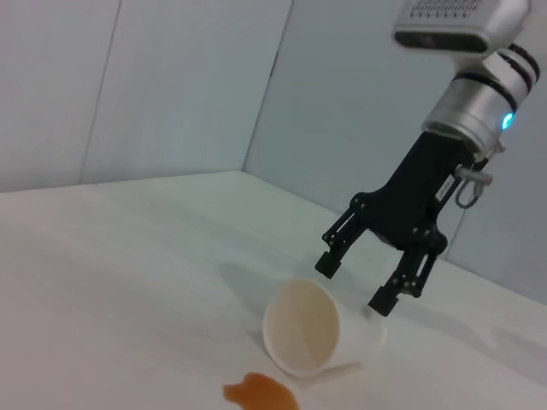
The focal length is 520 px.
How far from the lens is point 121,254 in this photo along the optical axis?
1.548 feet

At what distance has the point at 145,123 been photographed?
2.285 ft

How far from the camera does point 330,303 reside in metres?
0.394

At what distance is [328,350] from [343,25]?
0.642m

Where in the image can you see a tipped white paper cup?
[312, 328]

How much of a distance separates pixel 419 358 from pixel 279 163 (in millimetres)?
527

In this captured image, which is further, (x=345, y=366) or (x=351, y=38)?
(x=351, y=38)

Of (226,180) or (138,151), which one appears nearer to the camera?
(138,151)

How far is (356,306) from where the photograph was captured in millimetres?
552

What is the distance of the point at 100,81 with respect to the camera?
0.602 metres

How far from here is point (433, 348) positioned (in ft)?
1.713

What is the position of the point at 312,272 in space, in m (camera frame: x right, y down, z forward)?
(0.052, 0.075, 0.605)

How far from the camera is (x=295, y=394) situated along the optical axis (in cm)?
36.4

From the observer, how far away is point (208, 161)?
869 millimetres

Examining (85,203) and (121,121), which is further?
(121,121)

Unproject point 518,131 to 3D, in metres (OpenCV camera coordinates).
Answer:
(0.379, -0.116, 0.797)

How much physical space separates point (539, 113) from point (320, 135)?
13.32 inches

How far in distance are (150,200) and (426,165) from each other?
34.9 cm
